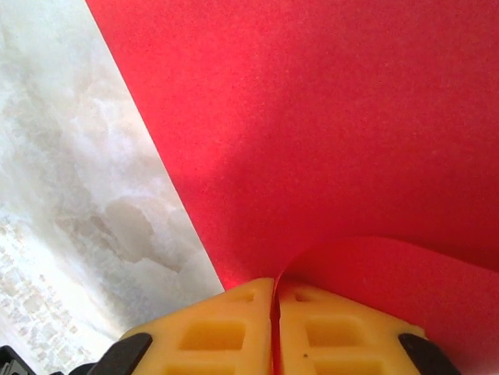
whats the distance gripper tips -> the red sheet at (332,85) 5.9 cm
